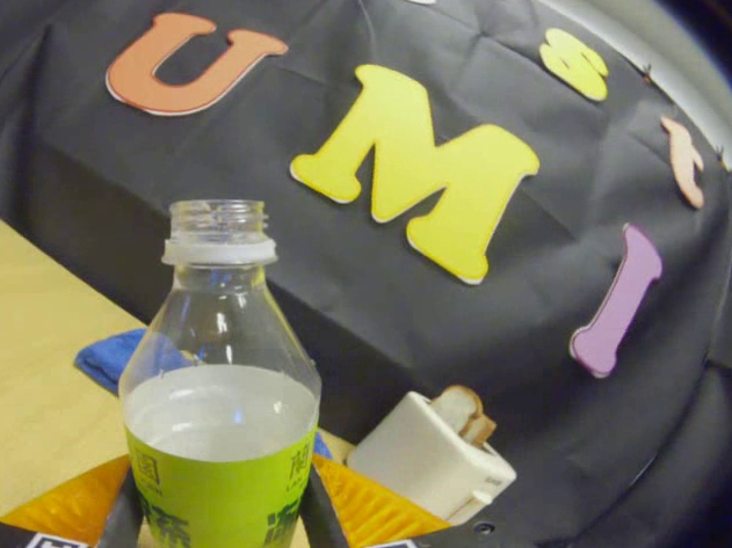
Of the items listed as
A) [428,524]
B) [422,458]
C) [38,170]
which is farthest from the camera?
[38,170]

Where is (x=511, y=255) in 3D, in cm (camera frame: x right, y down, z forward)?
(24.2, -4.0, 59.8)

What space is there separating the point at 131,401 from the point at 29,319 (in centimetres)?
33.2

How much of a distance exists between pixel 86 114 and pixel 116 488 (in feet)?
2.336

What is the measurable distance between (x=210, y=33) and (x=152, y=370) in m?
0.785

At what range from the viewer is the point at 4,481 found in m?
0.108

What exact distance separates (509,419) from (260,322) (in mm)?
615

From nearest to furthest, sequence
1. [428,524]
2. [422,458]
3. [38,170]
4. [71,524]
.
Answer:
[71,524]
[428,524]
[422,458]
[38,170]

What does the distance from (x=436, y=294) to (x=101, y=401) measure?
0.478 m

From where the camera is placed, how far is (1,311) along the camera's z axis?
9.71 inches

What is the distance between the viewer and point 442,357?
0.576 m

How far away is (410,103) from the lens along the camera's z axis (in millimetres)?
631

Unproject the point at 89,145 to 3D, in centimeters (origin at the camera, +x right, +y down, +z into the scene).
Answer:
(-44.2, -27.8, 50.3)

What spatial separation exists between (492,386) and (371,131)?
50.1 centimetres

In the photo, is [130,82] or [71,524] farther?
[130,82]

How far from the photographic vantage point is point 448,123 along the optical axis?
0.629 m

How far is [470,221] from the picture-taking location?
0.602m

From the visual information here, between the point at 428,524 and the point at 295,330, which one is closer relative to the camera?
the point at 428,524

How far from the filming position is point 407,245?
59.3 centimetres

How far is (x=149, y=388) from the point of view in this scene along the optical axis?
84mm

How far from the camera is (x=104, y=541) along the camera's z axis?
53 millimetres

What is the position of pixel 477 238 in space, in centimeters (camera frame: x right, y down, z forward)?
(18.3, -6.7, 59.9)
